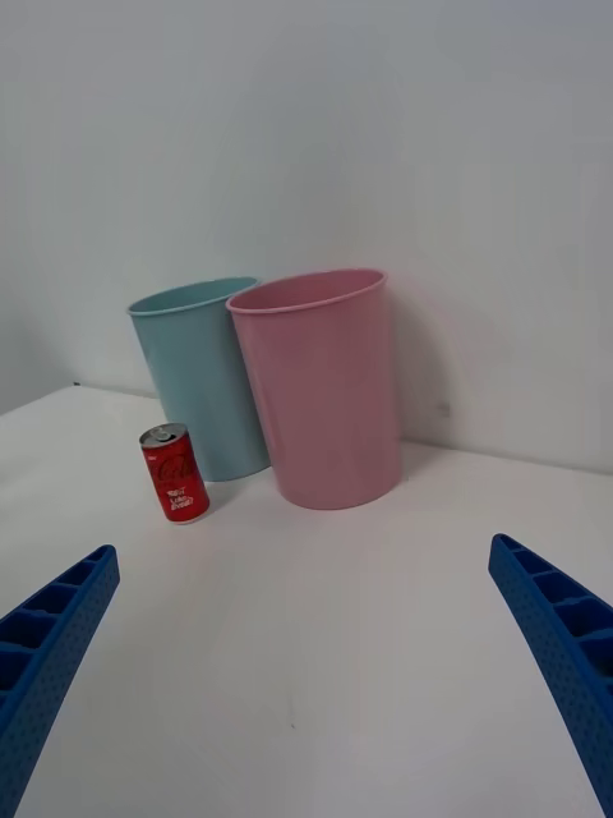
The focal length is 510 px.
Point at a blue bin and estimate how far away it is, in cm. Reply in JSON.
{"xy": [206, 376], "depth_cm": 57.1}
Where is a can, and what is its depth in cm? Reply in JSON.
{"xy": [175, 472], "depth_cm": 53.2}
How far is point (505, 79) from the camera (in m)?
0.421
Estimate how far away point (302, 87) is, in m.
0.530
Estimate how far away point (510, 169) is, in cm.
44.8
